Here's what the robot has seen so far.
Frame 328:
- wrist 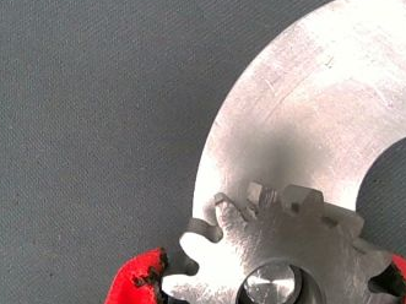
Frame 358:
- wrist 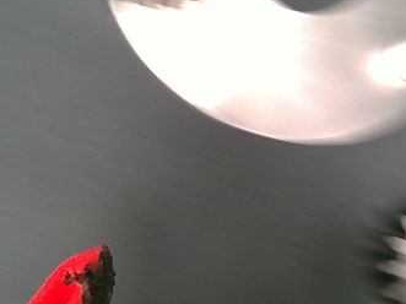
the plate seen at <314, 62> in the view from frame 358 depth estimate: 0.155 m.
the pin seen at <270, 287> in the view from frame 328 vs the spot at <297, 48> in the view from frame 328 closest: The pin seen at <270, 287> in the view from frame 328.
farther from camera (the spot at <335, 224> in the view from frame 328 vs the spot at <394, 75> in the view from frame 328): The spot at <394, 75> in the view from frame 328.
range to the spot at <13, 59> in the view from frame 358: 0.150 m.
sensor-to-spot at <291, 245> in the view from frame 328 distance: 0.079 m.
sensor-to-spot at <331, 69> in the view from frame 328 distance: 0.126 m.
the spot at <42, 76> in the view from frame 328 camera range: 0.131 m.
